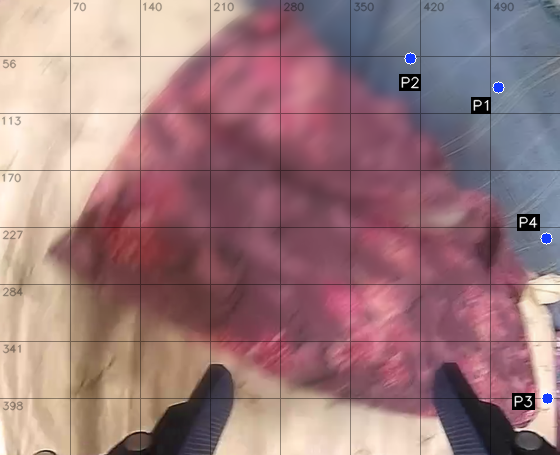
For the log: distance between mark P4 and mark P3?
289mm.
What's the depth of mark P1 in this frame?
311mm.
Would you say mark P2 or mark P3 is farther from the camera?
Mark P3.
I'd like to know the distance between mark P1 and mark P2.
105mm.
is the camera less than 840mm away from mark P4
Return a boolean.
True
